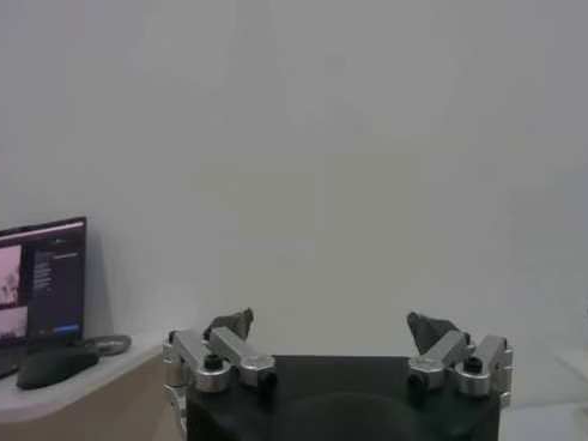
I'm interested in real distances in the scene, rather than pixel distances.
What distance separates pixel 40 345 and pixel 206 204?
40.3 cm

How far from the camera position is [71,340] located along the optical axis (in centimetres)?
75.0

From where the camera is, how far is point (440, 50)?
67.4cm

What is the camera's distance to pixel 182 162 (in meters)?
0.781

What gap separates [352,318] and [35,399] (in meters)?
0.473

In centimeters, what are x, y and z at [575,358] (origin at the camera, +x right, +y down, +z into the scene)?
(25.0, 12.3, 33.1)

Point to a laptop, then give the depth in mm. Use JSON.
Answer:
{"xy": [8, 288], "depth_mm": 810}

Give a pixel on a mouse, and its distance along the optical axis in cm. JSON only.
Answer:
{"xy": [58, 364], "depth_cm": 52.9}

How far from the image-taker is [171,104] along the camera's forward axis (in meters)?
0.786

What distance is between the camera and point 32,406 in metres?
0.458

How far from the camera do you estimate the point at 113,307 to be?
0.806m

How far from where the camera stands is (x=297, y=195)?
0.731m

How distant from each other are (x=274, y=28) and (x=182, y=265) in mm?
483

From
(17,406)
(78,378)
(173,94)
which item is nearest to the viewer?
(17,406)

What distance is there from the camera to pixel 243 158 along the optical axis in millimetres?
753

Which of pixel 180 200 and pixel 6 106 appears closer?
pixel 180 200

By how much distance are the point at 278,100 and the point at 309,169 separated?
143 mm

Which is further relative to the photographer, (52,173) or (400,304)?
(52,173)

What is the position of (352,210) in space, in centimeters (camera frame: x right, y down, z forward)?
(10.7, -1.8, 70.9)
